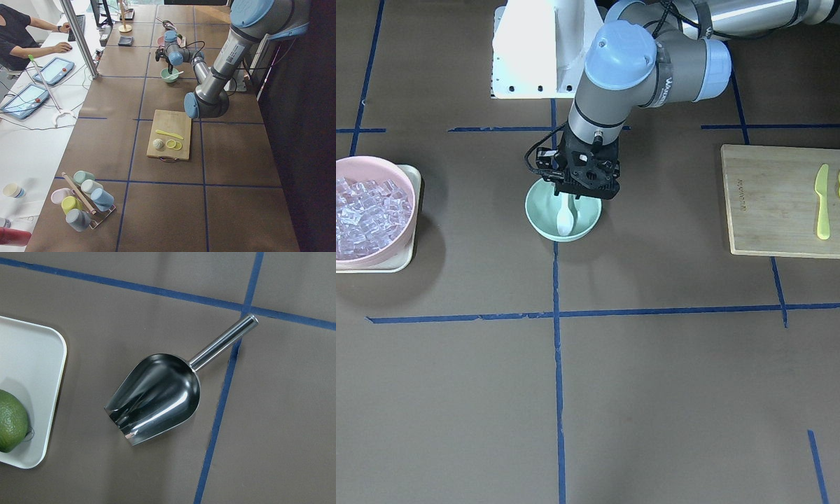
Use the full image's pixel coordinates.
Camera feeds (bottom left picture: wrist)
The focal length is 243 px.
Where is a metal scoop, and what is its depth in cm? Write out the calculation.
Position in the image: (158, 399)
Endpoints: (118, 427), (255, 317)
Size in the image = sqrt((255 - 118)**2 + (427 - 317)**2) = 176 px
Actual size ~ 23.9 cm
Distance = focal length * actual size / size in the image = 243 * 23.9 / 176 = 33.0 cm
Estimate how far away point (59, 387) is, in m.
0.377
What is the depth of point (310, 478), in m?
0.336
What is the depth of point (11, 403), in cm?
34.8
